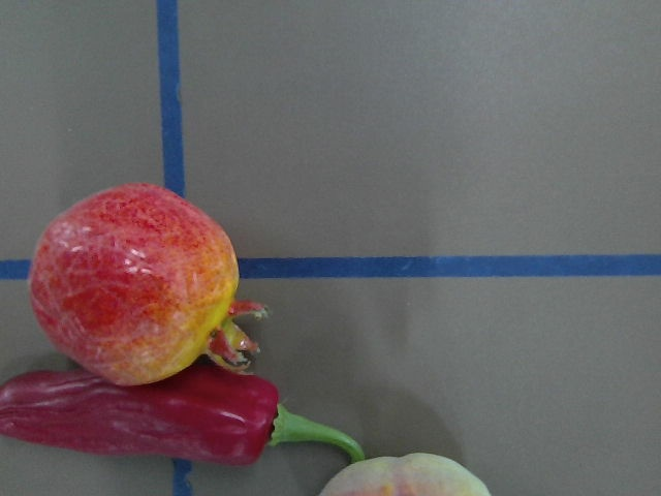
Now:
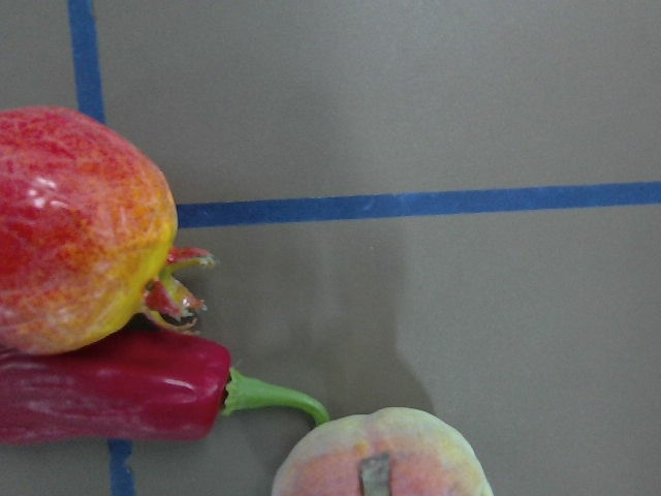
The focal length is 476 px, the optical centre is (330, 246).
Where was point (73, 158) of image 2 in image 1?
[160, 233]
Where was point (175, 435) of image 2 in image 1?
[227, 460]
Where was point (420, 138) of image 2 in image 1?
[456, 207]
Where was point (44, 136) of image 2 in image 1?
[139, 215]
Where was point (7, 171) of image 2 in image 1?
[110, 244]
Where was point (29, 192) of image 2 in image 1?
[125, 262]
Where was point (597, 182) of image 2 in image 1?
[629, 252]
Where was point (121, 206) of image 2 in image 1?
[194, 271]
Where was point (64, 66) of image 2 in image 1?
[156, 142]
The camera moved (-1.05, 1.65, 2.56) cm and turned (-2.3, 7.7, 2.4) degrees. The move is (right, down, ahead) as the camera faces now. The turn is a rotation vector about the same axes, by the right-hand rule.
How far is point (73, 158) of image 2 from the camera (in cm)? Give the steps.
Same point in image 1: (160, 233)
Lens distortion: small
Corrected for the turn = (160, 233) rotated by (2.3, -7.7, -2.4) degrees = (83, 221)
Parallax in y = 221 - 158 = 63 px
Pixels from centre = 221 - 246 = -25 px
Depth = (focal length * move down - pixels from centre * move ahead) / parallax = (476 * 1.65 - (-25) * 2.56) / 63 = (785.4 - (-64)) / 63 = 849.4 / 63 = 13.5 cm
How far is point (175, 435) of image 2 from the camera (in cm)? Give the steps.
Same point in image 1: (227, 460)
Lens distortion: small
Corrected for the turn = (227, 460) rotated by (2.3, -7.7, -2.4) degrees = (169, 450)
Parallax in y = 450 - 435 = 15 px
Pixels from centre = 450 - 246 = 204 px
Depth = (focal length * move down - pixels from centre * move ahead) / parallax = (476 * 1.65 - 204 * 2.56) / 15 = (785.4 - 522.24) / 15 = 263.16 / 15 = 17.5 cm
